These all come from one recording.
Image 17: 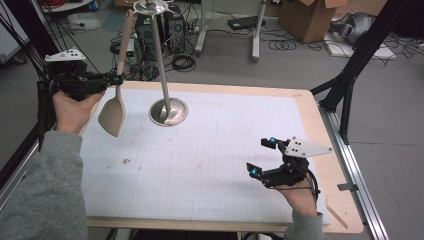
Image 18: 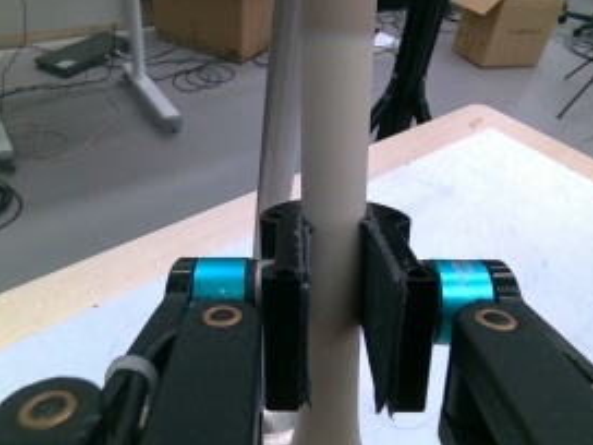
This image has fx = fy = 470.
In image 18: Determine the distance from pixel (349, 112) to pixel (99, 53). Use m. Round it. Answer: 2.4 m
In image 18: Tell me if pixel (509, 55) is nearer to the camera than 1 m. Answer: No
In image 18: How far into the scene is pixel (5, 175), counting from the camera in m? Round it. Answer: 1.5 m
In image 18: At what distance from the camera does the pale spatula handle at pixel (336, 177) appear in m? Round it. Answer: 0.1 m
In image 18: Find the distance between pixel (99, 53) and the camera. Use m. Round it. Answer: 2.2 m
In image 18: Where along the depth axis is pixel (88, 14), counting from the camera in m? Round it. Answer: 1.7 m
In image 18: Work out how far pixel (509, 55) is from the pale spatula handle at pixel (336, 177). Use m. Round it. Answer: 3.0 m
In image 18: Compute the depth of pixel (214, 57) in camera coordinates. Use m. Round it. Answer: 2.4 m
